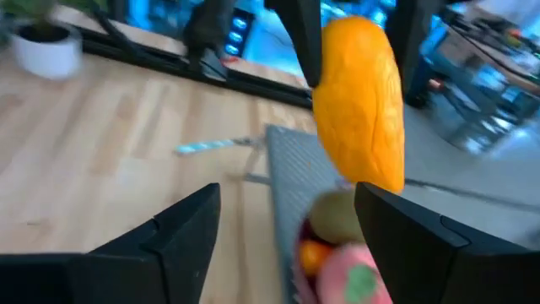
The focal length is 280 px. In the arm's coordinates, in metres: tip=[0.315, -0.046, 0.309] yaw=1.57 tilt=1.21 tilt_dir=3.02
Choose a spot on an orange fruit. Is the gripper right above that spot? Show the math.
Orange fruit: at (357, 93)
Spot straight below the gripper: below the image
Error right in the image ≈ 0.033 m
Error up in the image ≈ 0.065 m
Image right, in the arm's axes = (cos(yaw), sin(yaw)) = (cos(1.57), sin(1.57)) = (0.001, 1.000)
Image up, in the arm's axes = (-sin(yaw), cos(yaw)) = (-1.000, 0.001)
Move = error right · image right + error up · image up = 0.033 · (0.001, 1.000) + 0.065 · (-1.000, 0.001) = (-0.065, 0.033) m
Goal = tip + move = (0.315, -0.046) + (-0.065, 0.033) = (0.250, -0.013) m
Length of the move = √((-0.065)² + 0.033²) = 0.073 m
Lined up (within 0.02 m)? 0.073 ≥ 0.02, so no
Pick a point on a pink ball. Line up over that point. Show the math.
Pink ball: at (351, 256)
Spot straight below the gripper: below the image
Error right in the image ≈ 0.079 m
Error up in the image ≈ 0.027 m
Image right, in the arm's axes = (cos(yaw), sin(yaw)) = (cos(1.57), sin(1.57)) = (0.001, 1.000)
Image up, in the arm's axes = (-sin(yaw), cos(yaw)) = (-1.000, 0.001)
Move = error right · image right + error up · image up = 0.079 · (0.001, 1.000) + 0.027 · (-1.000, 0.001) = (-0.027, 0.079) m
Goal = tip + move = (0.315, -0.046) + (-0.027, 0.079) = (0.288, 0.033) m
Length of the move = √((-0.027)² + 0.079²) = 0.083 m
Lined up before the move (within 0.02 m)? 0.083 ≥ 0.02, so no
